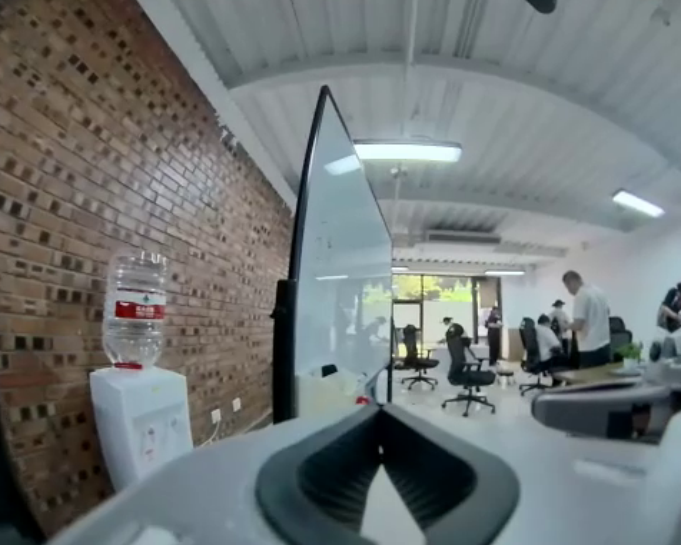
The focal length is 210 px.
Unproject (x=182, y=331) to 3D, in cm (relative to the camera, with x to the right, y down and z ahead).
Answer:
(-86.8, 29.4, 102.8)

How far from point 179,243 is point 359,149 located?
1327 millimetres

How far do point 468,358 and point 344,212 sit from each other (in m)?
2.301

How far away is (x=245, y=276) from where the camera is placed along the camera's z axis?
1.655 metres

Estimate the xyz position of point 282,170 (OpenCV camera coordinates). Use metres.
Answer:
(-0.663, -1.149, 2.351)

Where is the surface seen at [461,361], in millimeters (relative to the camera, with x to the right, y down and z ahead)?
(1297, 948, 1971)

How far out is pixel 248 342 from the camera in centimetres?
164.0

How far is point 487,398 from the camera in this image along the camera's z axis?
1982 millimetres

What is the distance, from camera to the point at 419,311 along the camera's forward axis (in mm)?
3489

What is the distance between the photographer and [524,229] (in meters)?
2.760

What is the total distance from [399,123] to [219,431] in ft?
8.812

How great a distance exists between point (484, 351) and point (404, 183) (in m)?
2.939

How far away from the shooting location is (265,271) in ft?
6.395

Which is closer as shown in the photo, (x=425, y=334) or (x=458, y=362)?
(x=458, y=362)

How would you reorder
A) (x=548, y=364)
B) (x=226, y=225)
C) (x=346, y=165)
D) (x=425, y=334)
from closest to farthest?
(x=346, y=165), (x=226, y=225), (x=548, y=364), (x=425, y=334)

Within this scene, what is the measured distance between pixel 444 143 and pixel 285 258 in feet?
6.020

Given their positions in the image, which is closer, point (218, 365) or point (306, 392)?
point (306, 392)

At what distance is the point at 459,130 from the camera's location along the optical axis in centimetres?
153.9

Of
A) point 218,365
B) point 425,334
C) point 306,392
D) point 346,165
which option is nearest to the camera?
point 306,392

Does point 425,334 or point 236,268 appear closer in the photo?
point 236,268

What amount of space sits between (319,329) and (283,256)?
78.35 inches

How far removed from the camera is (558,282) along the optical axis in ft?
9.351

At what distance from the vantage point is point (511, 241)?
321.0 centimetres
